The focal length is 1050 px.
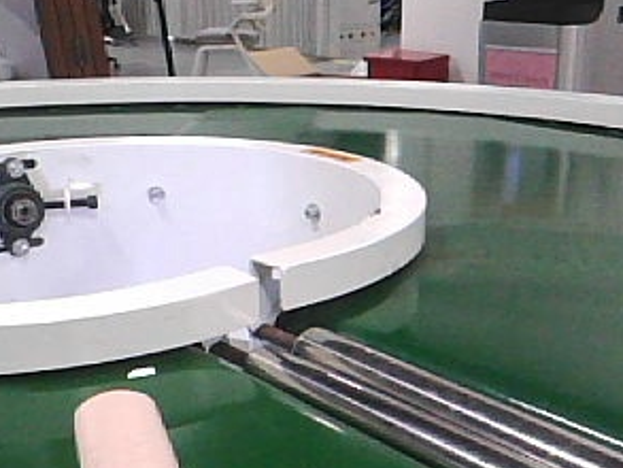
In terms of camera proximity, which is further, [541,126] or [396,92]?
[396,92]

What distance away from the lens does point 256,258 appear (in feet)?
2.408

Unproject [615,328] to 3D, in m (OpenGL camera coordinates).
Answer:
(0.206, -0.065, -0.720)

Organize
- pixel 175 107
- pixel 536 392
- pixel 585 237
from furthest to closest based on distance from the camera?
1. pixel 175 107
2. pixel 585 237
3. pixel 536 392

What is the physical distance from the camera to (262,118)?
158.3 centimetres

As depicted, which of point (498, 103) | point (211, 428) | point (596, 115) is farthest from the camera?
point (498, 103)

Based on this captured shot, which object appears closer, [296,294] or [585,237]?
[296,294]

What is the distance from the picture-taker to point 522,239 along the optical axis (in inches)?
36.79

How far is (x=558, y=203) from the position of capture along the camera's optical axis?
1.059 m

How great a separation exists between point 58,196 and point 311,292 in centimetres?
50.6

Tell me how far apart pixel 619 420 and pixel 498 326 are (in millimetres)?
154

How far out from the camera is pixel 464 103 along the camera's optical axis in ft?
5.195

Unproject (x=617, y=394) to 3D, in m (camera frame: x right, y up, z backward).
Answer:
(0.178, -0.094, -0.618)

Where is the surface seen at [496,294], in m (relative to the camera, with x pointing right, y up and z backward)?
(0.138, -0.046, -0.791)

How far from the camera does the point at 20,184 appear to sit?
1.121m

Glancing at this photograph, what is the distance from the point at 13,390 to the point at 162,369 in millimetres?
92

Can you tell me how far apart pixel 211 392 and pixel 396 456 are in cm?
12.9

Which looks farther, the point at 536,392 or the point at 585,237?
the point at 585,237

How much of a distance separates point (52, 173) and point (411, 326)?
0.564 m

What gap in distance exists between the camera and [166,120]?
1578mm

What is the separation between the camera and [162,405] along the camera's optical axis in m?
0.599

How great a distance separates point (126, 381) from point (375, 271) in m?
0.227

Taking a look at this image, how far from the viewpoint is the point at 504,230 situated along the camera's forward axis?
966 millimetres
